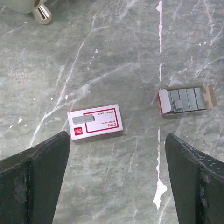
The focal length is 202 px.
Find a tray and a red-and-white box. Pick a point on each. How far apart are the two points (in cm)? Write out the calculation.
Tray: at (185, 99), depth ≈ 30.7 cm
Red-and-white box: at (94, 120), depth ≈ 26.7 cm
Gap across the image ≈ 13.6 cm
Depth gap = 30.7 - 26.7 = 4.0 cm
Distance = √(gap across the image² + depth gap²) = √(13.6² + 4.0²) = 14.2 cm
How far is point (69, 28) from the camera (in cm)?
30.1
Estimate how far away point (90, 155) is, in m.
0.273
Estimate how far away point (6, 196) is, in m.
0.071
